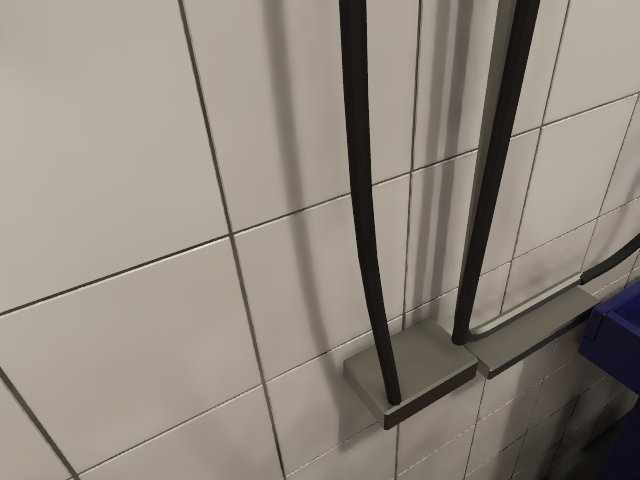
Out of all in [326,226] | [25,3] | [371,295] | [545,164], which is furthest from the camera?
[545,164]

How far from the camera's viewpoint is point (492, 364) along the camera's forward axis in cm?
65.1

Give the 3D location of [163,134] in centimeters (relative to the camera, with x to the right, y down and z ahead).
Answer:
(-11.1, -7.5, 31.7)

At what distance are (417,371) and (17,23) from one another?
19.06 inches

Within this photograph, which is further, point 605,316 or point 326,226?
point 605,316

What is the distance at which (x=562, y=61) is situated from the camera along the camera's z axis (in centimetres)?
49.6

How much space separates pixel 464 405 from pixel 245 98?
692 mm

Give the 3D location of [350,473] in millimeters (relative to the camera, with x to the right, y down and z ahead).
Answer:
(48, 367, 705)

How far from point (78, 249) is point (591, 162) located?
2.112ft

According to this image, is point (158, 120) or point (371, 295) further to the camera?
point (371, 295)

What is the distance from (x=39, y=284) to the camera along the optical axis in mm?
323

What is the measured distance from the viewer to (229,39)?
1.015 feet

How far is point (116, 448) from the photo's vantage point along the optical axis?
1.425 feet

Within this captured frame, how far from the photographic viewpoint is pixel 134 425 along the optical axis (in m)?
0.432

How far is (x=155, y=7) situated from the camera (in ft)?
0.915

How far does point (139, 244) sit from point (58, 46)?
0.475ft

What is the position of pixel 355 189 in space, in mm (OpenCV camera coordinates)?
(25, -36, 321)

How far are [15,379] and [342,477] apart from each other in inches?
20.23

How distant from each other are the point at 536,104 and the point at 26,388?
22.49 inches

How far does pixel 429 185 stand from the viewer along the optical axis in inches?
19.00

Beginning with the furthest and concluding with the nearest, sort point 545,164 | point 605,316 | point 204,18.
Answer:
point 605,316
point 545,164
point 204,18

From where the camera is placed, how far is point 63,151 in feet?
0.954

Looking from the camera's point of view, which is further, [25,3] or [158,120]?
[158,120]
